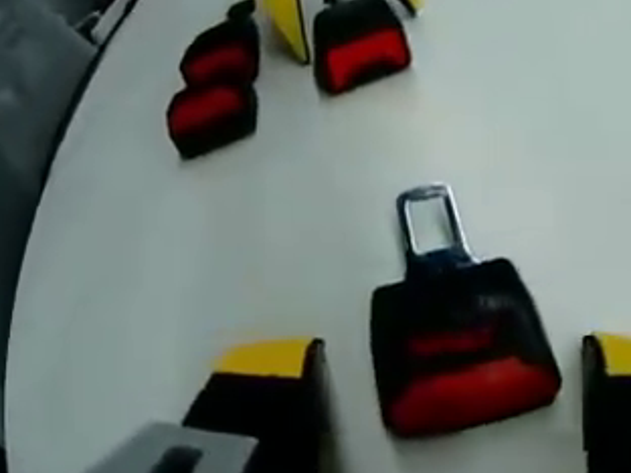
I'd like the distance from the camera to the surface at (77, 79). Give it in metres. 0.410
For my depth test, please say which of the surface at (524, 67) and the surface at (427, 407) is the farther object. surface at (524, 67)
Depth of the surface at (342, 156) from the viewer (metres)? 0.200
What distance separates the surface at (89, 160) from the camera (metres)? 0.296
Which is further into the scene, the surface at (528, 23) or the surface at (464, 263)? surface at (528, 23)
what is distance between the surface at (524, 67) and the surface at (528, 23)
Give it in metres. 0.049
